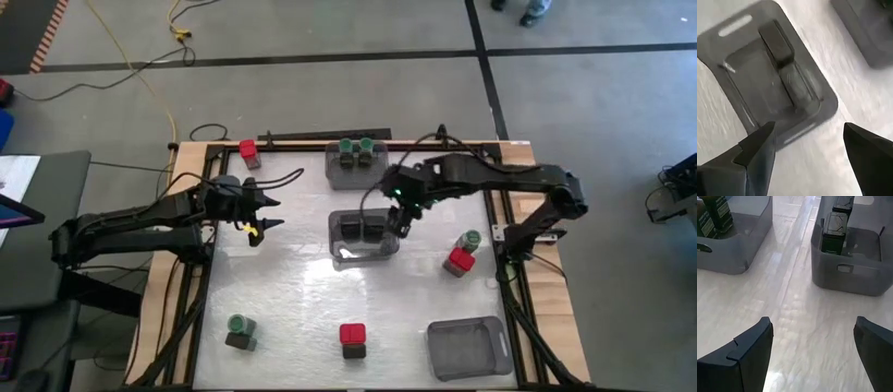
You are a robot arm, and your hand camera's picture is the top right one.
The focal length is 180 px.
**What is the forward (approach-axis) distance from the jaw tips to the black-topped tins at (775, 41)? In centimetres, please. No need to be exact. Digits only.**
15

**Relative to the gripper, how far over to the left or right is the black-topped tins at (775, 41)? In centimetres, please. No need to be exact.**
left by 4

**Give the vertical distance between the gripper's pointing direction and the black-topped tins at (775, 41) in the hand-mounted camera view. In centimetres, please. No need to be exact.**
up by 5

